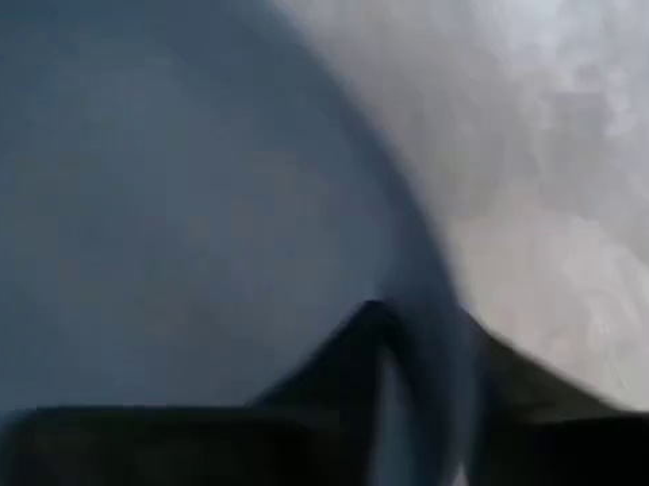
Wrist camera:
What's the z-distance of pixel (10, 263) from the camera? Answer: 0.155 m.
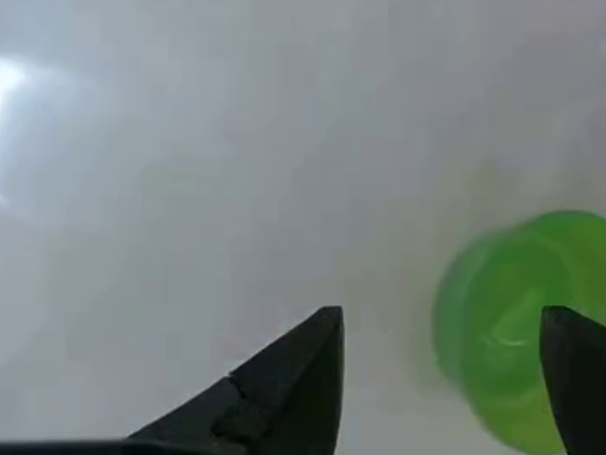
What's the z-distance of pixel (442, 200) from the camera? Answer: 0.293 m.
